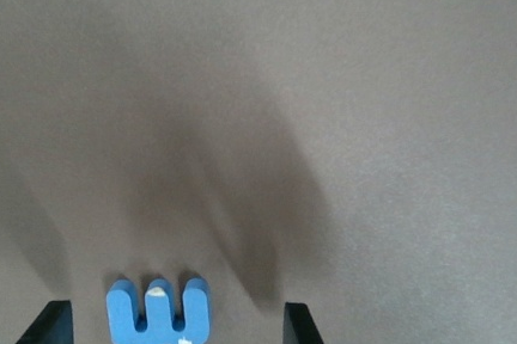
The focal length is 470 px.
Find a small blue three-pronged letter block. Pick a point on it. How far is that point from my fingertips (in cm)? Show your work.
Where the fingertips would meet: at (176, 337), depth: about 16.4 cm
Small blue three-pronged letter block: at (160, 312), depth: about 16.4 cm
Ahead = object depth - fingertip depth = 16.4 - 16.4 = 0.0 cm
Right of the fingertips: about -0.6 cm
Down from the fingertips: about -0.9 cm
Straight-line distance = sqrt(ahead^2 + right^2 + down^2) = sqrt(0.0^2 + (-0.6)^2 + (-0.9)^2) = 1.1 cm
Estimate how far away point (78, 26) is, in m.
0.155
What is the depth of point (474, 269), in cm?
15.6
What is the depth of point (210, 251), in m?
0.165
